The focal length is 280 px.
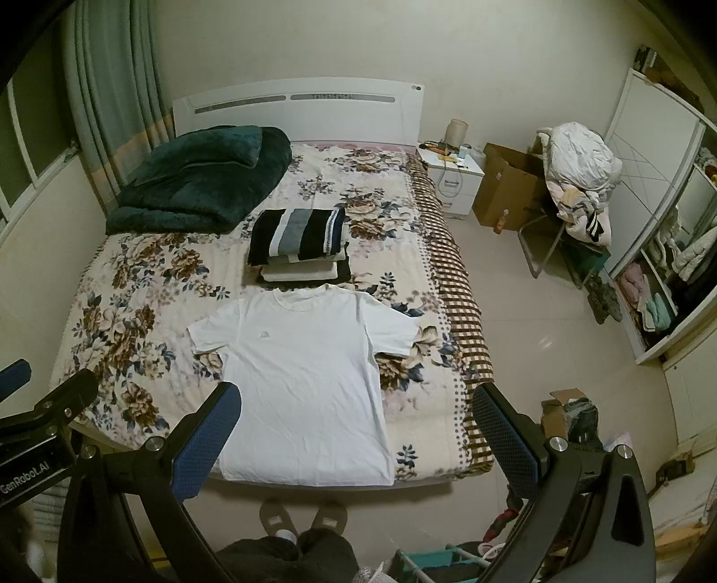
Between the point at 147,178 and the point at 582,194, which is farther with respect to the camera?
the point at 582,194

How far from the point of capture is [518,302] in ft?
5.74

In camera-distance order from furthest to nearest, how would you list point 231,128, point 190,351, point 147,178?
point 231,128
point 147,178
point 190,351

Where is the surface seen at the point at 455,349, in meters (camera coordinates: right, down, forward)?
(0.329, 0.147, 0.892)

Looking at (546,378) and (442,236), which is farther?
(546,378)

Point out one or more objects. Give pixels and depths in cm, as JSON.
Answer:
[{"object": "cardboard box", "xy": [507, 193], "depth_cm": 186.7}, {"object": "white nightstand", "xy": [453, 180], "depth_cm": 182.8}]

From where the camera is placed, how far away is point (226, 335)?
0.84 metres

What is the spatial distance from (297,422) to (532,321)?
170.3 cm

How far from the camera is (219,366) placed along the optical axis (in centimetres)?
77.7

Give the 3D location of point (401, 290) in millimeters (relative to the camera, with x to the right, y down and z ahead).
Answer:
(156, -58, 1005)

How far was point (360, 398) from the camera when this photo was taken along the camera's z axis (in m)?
0.77

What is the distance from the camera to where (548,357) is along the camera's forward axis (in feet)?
4.96

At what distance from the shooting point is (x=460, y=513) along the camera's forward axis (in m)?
0.95

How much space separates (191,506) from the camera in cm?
83.9

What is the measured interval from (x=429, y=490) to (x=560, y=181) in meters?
2.05

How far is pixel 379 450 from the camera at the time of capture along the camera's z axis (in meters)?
0.70

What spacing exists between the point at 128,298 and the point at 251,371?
68.5 cm

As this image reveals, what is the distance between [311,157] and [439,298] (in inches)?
49.53
